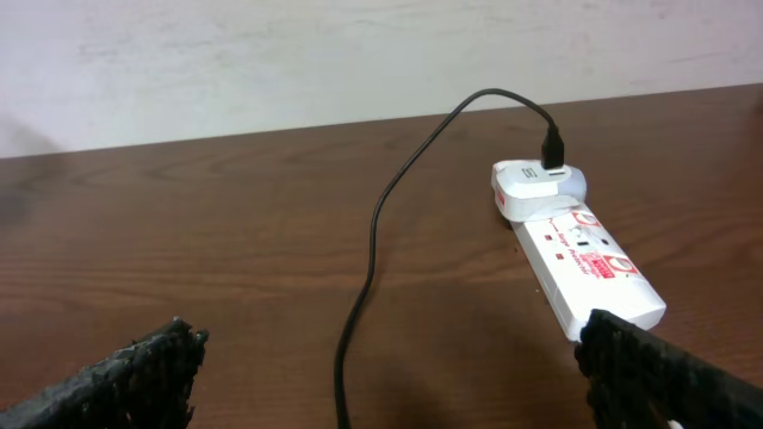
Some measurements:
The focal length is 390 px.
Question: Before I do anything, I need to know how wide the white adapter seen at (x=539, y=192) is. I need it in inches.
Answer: 2

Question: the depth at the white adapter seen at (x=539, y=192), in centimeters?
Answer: 31

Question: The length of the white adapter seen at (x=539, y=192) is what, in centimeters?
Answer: 7

